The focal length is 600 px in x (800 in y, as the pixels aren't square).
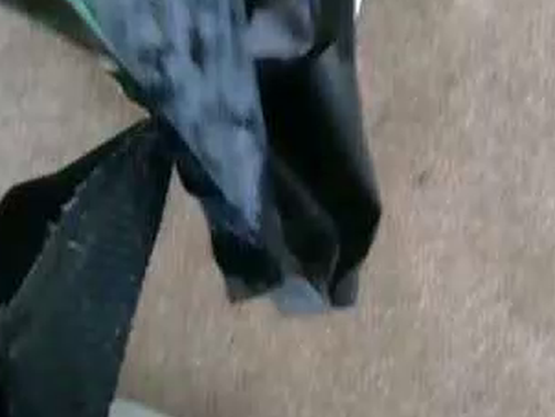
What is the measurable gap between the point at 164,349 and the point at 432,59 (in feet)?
0.754

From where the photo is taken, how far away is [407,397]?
0.368m

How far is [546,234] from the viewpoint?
379 mm

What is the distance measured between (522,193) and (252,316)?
0.618 ft

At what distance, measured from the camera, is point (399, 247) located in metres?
0.385

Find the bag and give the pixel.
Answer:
(278,166)

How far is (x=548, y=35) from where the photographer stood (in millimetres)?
403

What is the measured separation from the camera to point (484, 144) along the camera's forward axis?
0.394 m

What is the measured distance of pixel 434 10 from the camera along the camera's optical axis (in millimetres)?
414

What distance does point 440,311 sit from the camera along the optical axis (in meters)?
0.376

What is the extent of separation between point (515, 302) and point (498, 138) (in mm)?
83

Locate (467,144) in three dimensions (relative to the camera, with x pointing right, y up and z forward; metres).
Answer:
(0.130, 0.033, 0.395)

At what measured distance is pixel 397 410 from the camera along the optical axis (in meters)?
0.367

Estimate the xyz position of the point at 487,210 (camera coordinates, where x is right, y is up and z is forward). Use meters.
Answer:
(0.140, -0.001, 0.385)

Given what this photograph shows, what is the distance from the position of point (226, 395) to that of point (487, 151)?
0.681ft
